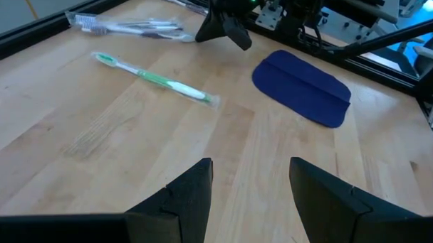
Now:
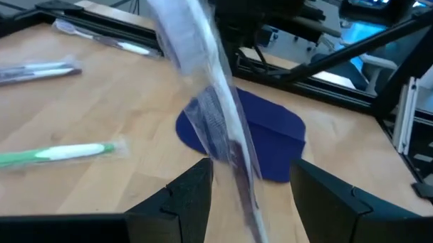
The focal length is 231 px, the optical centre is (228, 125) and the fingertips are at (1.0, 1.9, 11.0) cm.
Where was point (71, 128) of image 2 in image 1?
[184, 68]
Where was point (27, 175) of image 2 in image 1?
[165, 91]
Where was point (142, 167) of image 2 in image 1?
[231, 98]
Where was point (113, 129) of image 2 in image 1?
[210, 72]
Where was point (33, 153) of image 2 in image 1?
[166, 80]
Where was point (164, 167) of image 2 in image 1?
[245, 101]
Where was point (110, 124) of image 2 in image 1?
[207, 69]
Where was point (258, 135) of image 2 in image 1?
[311, 92]
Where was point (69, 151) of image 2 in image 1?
[184, 89]
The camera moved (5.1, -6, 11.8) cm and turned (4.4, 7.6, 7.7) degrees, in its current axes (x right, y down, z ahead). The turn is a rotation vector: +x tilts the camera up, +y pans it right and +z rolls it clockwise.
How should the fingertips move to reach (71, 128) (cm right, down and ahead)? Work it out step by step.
Same point in image 1: (184, 68)
Lens distortion: small
Corrected for the turn = (184, 68) rotated by (-4.4, -7.6, -7.7) degrees = (146, 93)
Disparity in x = 146 - 71 = 75 px
Pixels from centre = 146 - 228 = -82 px
Depth = (focal length × move right - pixels from centre × move ahead) / disparity = (231 × 5.1 - (-82) × 11.8) / 75 = (1178.1 - (-967.6)) / 75 = 2145.7 / 75 = 28.6 cm
Right of the camera ≈ -19.6 cm
Down from the camera ≈ 0.5 cm
From the fingertips = (right, down, depth) - fingertips = (-19.6, 0.5, 28.6) - (1.0, 1.9, 11.0) = (-20.6, -1.4, 17.6) cm
Would closing now pinch that exact spot? no
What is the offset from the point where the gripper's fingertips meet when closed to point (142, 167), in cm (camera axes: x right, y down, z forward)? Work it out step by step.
Same point in image 1: (231, 98)
Lens distortion: small
Corrected for the turn = (231, 98) rotated by (-4.4, -7.6, -7.7) degrees = (198, 118)
Disparity in x = 198 - 142 = 56 px
Pixels from centre = 198 - 228 = -30 px
Depth = (focal length × move right - pixels from centre × move ahead) / disparity = (231 × 5.1 - (-30) × 11.8) / 56 = (1178.1 - (-354)) / 56 = 1532.1 / 56 = 27.4 cm
Right of the camera = (x - centre x) × depth / focal length = (142 - 228) × 27.4 / 231 = -10.2 cm
Down from the camera = (y - centre y) × depth / focal length = (167 - 125) × 27.4 / 231 = 5.0 cm
From the fingertips = (right, down, depth) - fingertips = (-10.2, 5.0, 27.4) - (1.0, 1.9, 11.0) = (-11.2, 3.1, 16.4) cm
Would closing now pinch that exact spot? no
